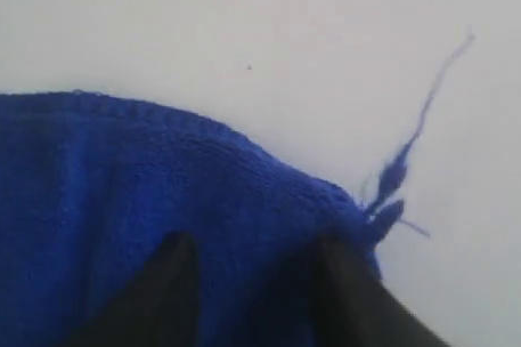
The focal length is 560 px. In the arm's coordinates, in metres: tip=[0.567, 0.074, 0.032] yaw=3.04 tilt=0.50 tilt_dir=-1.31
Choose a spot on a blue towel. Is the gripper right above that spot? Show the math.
Blue towel: at (31, 202)
Where the gripper would land: (254, 272)
Error right in the picture ≈ -0.055 m
Error up in the picture ≈ 0.015 m
Picture right, in the arm's axes = (cos(yaw), sin(yaw)) = (cos(3.04), sin(3.04)) = (-0.995, 0.101)
Picture up, in the arm's axes = (-sin(yaw), cos(yaw)) = (-0.101, -0.995)
Move = error right * picture right + error up * picture up = -0.055 * (-0.995, 0.101) + 0.015 * (-0.101, -0.995) = (0.053, -0.020) m
Target = tip + move = (0.567, 0.074) + (0.053, -0.020) = (0.620, 0.054) m
Length of the move = sqrt(0.053^2 + (-0.020)^2) = 0.057 m
Lined up (within 0.02 m)? 0.057 >= 0.02, so no
